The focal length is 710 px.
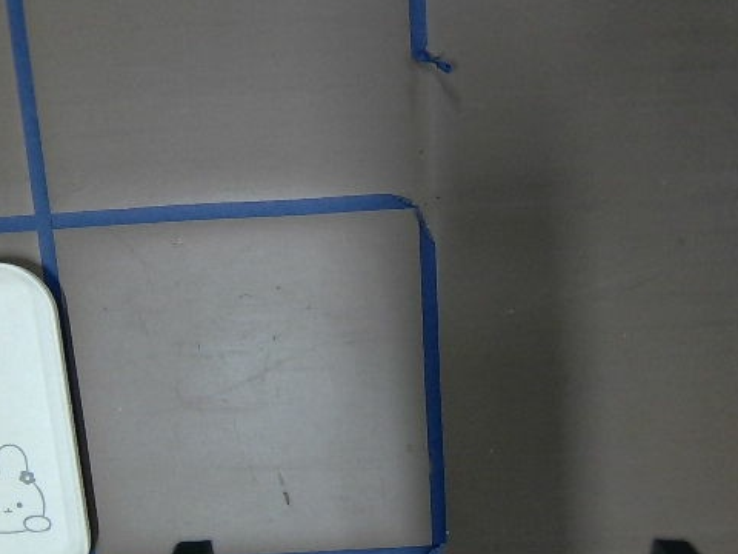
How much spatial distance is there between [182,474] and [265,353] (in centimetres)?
10.2

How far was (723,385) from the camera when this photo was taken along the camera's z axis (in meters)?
0.461

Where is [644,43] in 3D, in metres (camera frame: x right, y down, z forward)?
(0.166, -0.140, 0.430)

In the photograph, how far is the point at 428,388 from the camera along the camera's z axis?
465 mm

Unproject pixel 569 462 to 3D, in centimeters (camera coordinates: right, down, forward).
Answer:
(13.4, 12.4, 47.1)

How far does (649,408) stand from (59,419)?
0.388 m

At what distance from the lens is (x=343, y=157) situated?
444 millimetres

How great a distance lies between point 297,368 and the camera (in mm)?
465

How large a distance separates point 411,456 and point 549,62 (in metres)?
0.265

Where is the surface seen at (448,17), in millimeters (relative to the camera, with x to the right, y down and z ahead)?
(47, -155, 430)

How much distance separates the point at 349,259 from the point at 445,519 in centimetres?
18.9

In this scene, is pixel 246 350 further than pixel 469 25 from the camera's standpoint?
Yes

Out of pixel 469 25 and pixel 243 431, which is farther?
pixel 243 431

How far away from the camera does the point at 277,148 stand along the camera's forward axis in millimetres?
444

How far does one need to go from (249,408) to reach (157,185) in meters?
0.154

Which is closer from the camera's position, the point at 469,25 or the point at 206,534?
the point at 469,25

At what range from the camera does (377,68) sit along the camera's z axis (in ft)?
1.428

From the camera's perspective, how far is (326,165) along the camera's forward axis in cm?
44.5

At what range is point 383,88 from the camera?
43.7 centimetres

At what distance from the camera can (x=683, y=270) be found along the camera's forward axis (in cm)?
45.0

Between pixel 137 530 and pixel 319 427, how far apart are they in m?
0.145
